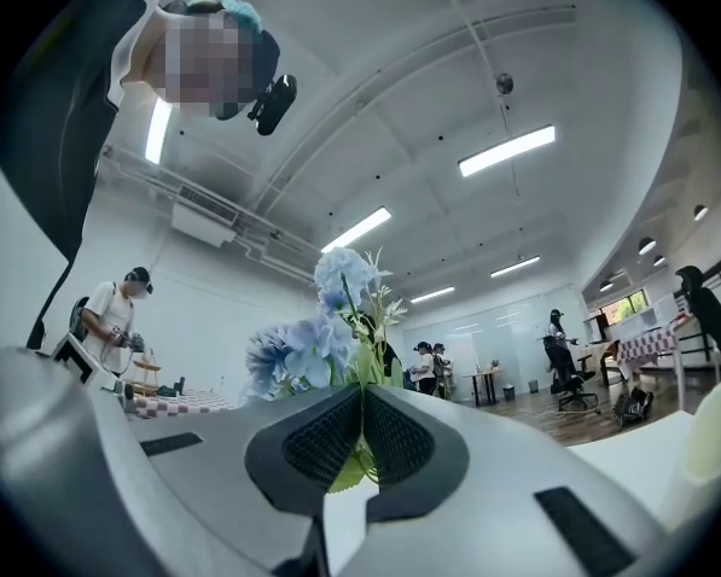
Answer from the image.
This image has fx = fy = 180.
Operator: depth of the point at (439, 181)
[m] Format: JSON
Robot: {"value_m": 2.65}
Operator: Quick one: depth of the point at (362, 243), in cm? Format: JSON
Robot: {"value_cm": 404}
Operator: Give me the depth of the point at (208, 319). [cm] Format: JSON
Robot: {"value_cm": 238}
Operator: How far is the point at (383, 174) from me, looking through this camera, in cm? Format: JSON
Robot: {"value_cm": 256}
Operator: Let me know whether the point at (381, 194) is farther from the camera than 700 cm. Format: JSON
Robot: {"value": false}
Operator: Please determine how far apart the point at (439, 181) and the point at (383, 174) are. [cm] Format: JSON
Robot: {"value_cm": 95}
